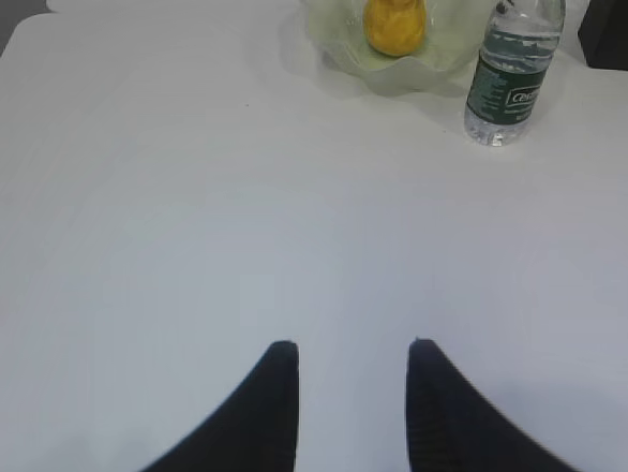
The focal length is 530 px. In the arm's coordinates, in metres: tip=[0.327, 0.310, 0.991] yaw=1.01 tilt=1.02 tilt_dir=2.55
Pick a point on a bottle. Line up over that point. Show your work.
Bottle: at (525, 27)
Spot straight below the gripper: below the picture
Gap right in the picture ≈ 0.140 m
Gap up in the picture ≈ 0.335 m
Picture right, in the arm's axes = (cos(yaw), sin(yaw)) = (cos(1.01), sin(1.01)) = (0.532, 0.847)
Picture up, in the arm's axes = (-sin(yaw), cos(yaw)) = (-0.847, 0.532)
Move = gap right · picture right + gap up · picture up = 0.140 · (0.532, 0.847) + 0.335 · (-0.847, 0.532) = (-0.209, 0.297) m
Target = tip + move = (0.327, 0.310) + (-0.209, 0.297) = (0.118, 0.607) m
Distance to move = √((-0.209)² + 0.297²) = 0.363 m
Lined up to begin with (within 0.02 m)? 0.363 ≥ 0.02, so no
